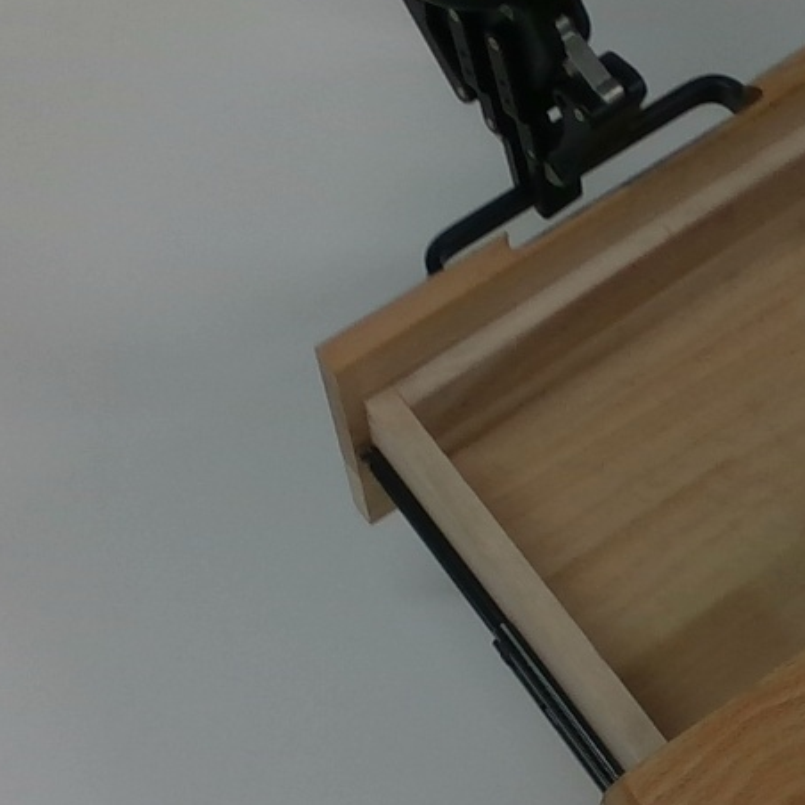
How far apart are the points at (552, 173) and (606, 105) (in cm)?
7.7
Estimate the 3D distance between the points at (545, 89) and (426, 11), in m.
0.069
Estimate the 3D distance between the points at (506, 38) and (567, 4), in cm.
3.0
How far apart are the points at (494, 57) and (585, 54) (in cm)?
3.7
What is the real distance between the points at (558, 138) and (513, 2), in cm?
6.7
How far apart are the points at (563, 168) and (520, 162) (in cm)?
5.0
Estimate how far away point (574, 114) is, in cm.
59.0
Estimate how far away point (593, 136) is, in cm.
59.6
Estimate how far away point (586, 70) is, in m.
0.583
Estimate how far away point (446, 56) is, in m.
0.656
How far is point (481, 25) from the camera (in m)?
0.609
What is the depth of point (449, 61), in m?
0.655
